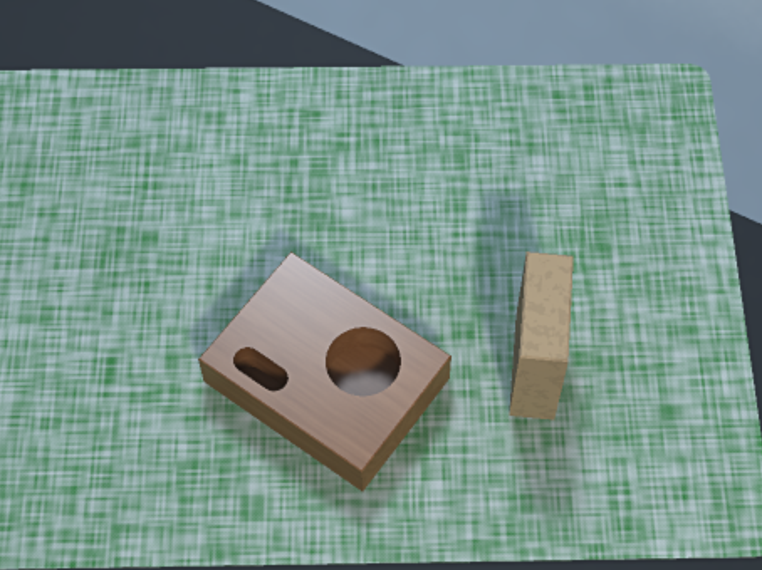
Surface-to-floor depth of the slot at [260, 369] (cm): 1.8
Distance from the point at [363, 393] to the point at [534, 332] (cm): 8.2
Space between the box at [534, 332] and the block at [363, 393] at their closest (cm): 2.5
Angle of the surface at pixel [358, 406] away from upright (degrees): 90
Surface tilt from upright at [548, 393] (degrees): 0
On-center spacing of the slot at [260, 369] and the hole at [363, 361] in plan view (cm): 4.0
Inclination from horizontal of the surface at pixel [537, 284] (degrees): 0
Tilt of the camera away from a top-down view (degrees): 27
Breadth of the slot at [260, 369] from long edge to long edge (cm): 1.1
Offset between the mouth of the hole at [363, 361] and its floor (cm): 1.8
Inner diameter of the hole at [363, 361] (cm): 2.9
